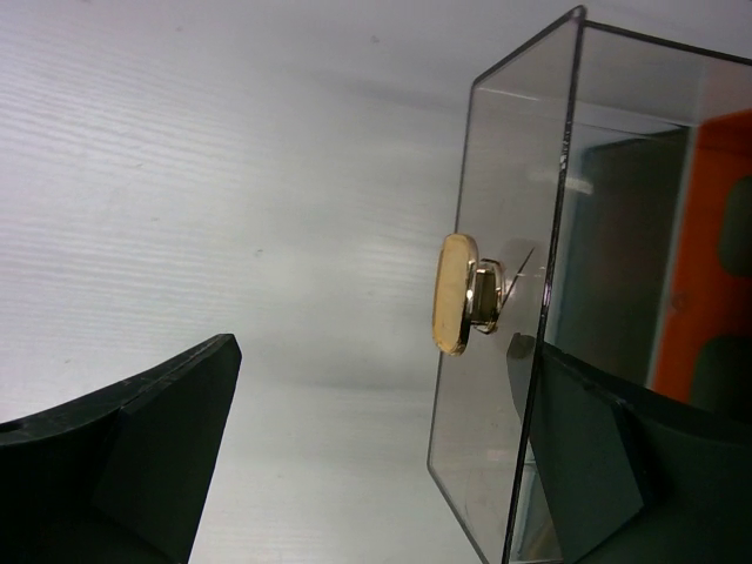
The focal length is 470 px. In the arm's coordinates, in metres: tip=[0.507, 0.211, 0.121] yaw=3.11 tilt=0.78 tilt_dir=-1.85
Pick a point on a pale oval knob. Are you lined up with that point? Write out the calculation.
Pale oval knob: pixel (452, 295)
Spot straight below the gripper: (326, 297)
Offset right in the picture ~ 0.023 m
Offset up in the picture ~ 0.017 m
Picture right, in the arm's axes = (cos(yaw), sin(yaw)) = (cos(3.11), sin(3.11)) = (-1.000, 0.032)
Picture up, in the arm's axes = (-sin(yaw), cos(yaw)) = (-0.032, -1.000)
Move = offset right * picture right + offset up * picture up = 0.023 * (-1.000, 0.032) + 0.017 * (-0.032, -1.000) = (-0.024, -0.016) m
New position = tip + move = (0.507, 0.211) + (-0.024, -0.016) = (0.483, 0.195) m
Length of the move = sqrt((-0.024)**2 + (-0.016)**2) = 0.029 m
Lined up (within 0.02 m)? 0.029 >= 0.02, so no
